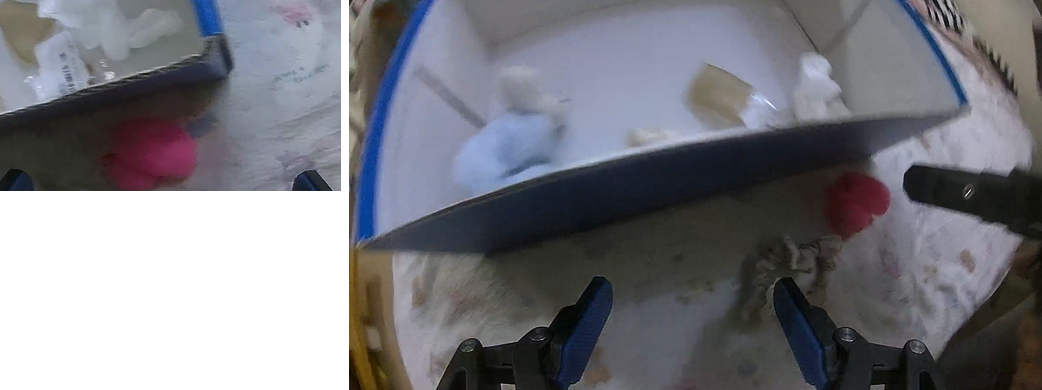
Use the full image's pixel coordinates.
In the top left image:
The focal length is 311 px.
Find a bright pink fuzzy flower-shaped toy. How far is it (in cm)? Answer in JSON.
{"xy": [152, 153], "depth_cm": 15.5}
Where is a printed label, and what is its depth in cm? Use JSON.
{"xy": [61, 73], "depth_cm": 19.4}
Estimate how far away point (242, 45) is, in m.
0.181
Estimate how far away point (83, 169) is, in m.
0.187
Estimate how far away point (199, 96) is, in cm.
18.0
